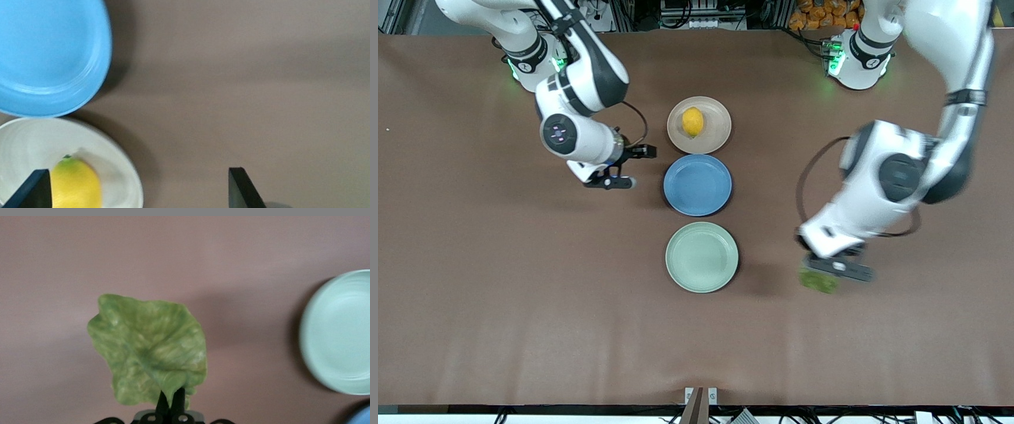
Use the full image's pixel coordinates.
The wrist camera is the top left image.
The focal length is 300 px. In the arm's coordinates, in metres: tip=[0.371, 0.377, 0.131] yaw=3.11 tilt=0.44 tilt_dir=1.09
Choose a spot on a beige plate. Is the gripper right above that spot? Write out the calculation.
Beige plate: at (113, 174)
Spot straight below the gripper: (175, 57)
Gap right in the picture ≈ -0.067 m
Gap up in the picture ≈ -0.150 m
Picture right, in the arm's axes = (cos(yaw), sin(yaw)) = (cos(3.11), sin(3.11)) = (-1.000, 0.032)
Picture up, in the arm's axes = (-sin(yaw), cos(yaw)) = (-0.032, -1.000)
Move = gap right × picture right + gap up × picture up = -0.067 × (-1.000, 0.032) + (-0.150) × (-0.032, -1.000) = (0.072, 0.148) m
Target = tip + move = (0.371, 0.377) + (0.072, 0.148) = (0.443, 0.525) m
Length of the move = √(0.072² + 0.148²) = 0.165 m
Lined up (within 0.02 m)? 0.165 ≥ 0.02, so no
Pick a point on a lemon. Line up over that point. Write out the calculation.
Lemon: at (74, 196)
Spot straight below the gripper: (175, 57)
Gap right in the picture ≈ -0.097 m
Gap up in the picture ≈ -0.146 m
Picture right, in the arm's axes = (cos(yaw), sin(yaw)) = (cos(3.11), sin(3.11)) = (-1.000, 0.032)
Picture up, in the arm's axes = (-sin(yaw), cos(yaw)) = (-0.032, -1.000)
Move = gap right × picture right + gap up × picture up = -0.097 × (-1.000, 0.032) + (-0.146) × (-0.032, -1.000) = (0.102, 0.143) m
Target = tip + move = (0.371, 0.377) + (0.102, 0.143) = (0.473, 0.520) m
Length of the move = √(0.102² + 0.143²) = 0.176 m
Lined up before the move (within 0.02 m)? 0.176 ≥ 0.02, so no
